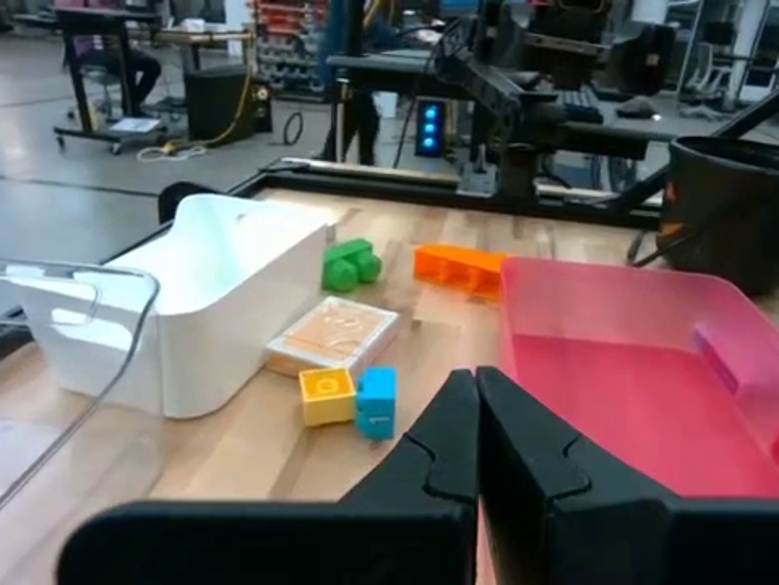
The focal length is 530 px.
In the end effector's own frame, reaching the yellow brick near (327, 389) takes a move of 74 millimetres to the left, 113 millimetres down and 197 millimetres forward.
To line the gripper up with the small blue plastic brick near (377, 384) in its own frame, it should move 41 millimetres to the left and 106 millimetres down.
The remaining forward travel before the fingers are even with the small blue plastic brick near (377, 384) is 191 millimetres.
